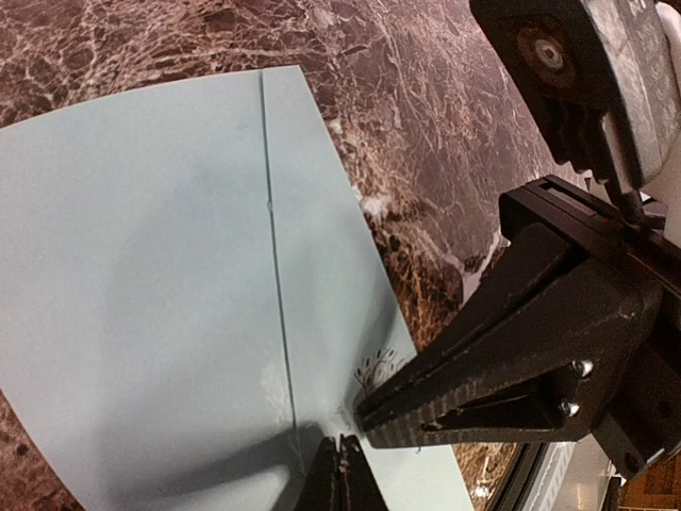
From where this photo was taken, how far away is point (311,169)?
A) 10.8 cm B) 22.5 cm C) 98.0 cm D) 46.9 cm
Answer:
A
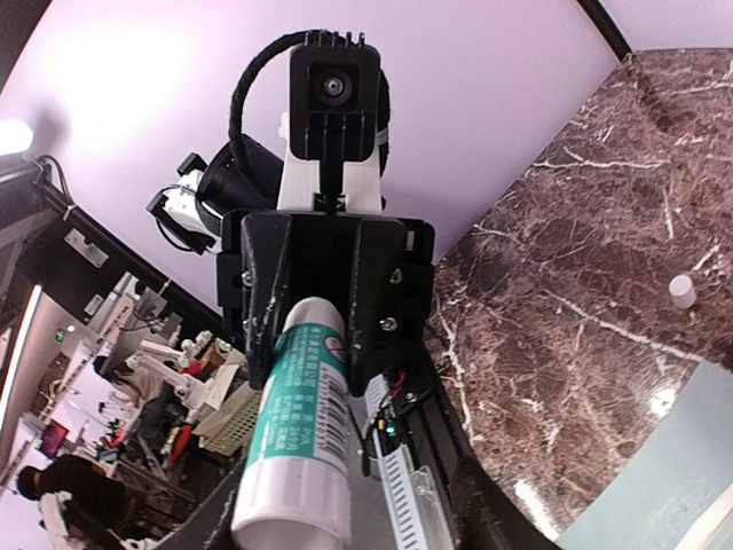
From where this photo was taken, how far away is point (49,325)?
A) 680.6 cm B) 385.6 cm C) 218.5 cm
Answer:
B
